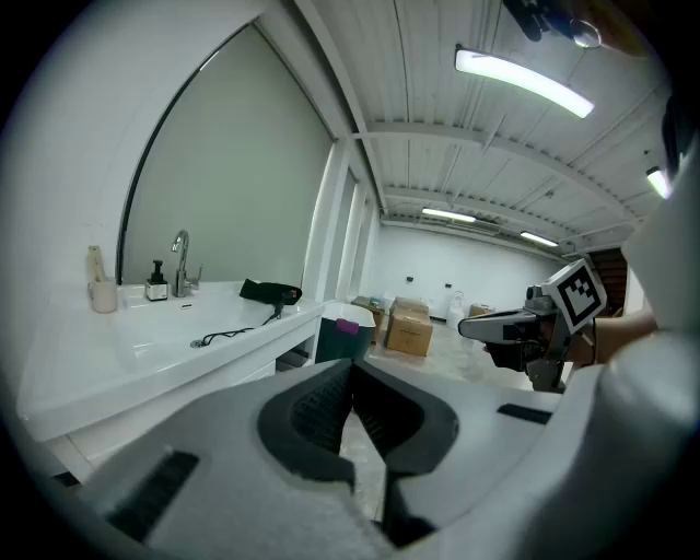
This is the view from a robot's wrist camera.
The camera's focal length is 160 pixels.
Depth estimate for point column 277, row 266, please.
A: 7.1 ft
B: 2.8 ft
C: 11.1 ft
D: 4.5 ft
D: 4.5 ft
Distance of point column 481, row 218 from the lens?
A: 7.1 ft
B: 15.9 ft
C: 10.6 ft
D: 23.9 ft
C: 10.6 ft
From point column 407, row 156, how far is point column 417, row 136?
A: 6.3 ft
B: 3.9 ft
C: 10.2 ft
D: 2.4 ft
D: 2.4 ft
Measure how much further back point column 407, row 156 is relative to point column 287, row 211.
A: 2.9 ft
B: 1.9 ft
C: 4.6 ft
A: 2.9 ft
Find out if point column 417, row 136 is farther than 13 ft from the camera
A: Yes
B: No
B: No
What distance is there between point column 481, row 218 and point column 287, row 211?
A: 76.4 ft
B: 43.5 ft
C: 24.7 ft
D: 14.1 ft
D: 14.1 ft
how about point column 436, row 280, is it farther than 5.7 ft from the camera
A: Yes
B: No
A: Yes
